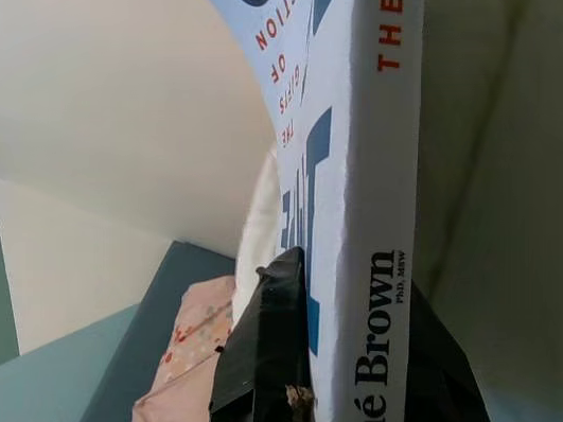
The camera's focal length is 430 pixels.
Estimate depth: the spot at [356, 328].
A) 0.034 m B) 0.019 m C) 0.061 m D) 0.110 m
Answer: C
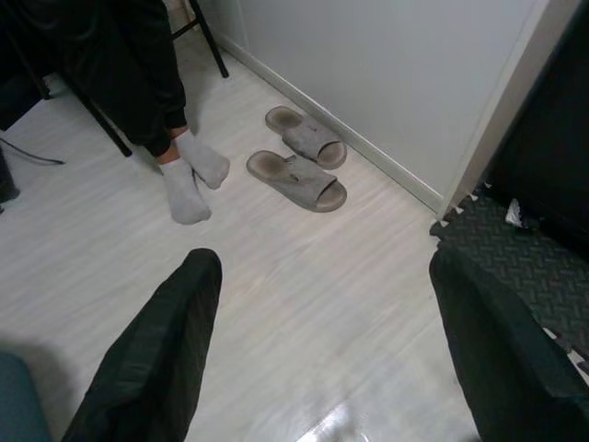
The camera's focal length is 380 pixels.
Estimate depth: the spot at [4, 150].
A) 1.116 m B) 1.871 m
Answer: A
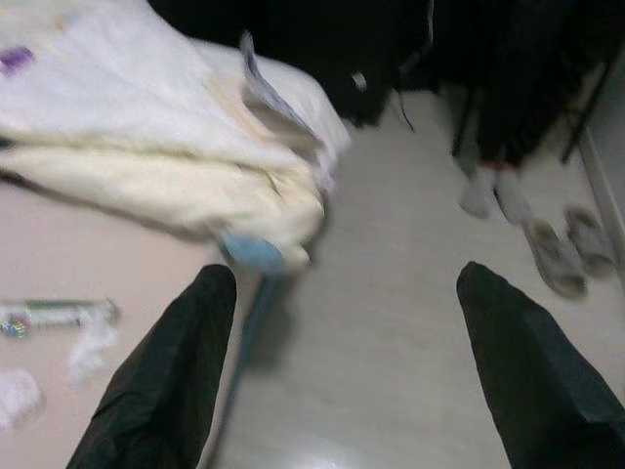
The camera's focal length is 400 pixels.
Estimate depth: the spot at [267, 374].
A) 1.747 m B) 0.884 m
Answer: B
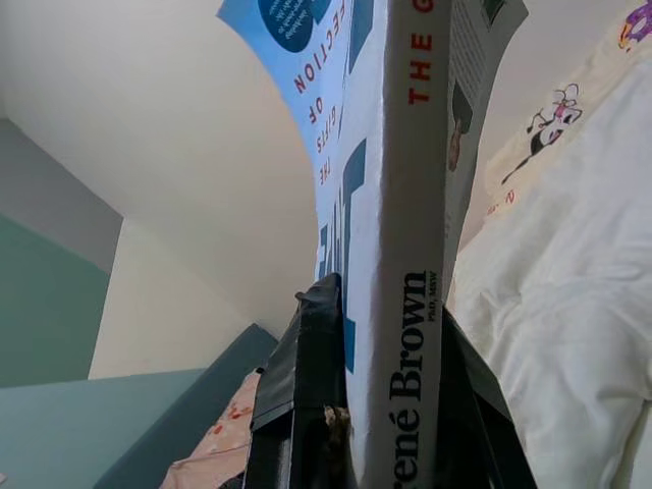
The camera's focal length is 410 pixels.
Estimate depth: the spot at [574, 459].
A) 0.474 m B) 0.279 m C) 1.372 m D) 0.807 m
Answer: B
